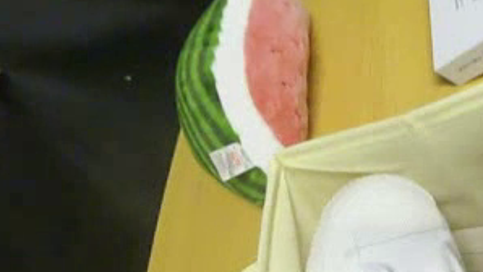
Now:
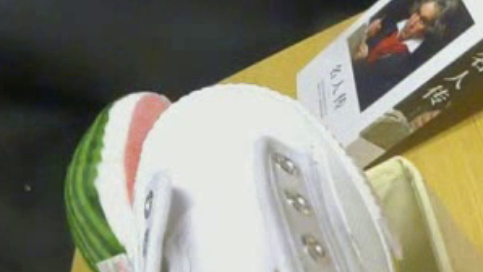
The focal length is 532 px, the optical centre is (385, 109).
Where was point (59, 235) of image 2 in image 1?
[166, 122]
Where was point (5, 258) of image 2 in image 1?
[98, 152]
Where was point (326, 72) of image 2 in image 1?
out of view
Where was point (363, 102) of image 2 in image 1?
out of view
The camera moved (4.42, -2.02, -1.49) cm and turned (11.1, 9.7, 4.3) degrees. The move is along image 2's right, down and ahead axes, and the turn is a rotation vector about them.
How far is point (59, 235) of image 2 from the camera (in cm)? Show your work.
Same point in image 1: (166, 122)
Lens distortion: too large to triangulate
Depth ≈ 89.3 cm
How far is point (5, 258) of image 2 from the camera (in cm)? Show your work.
Same point in image 1: (98, 152)
Lens distortion: too large to triangulate
Depth ≈ 79.5 cm
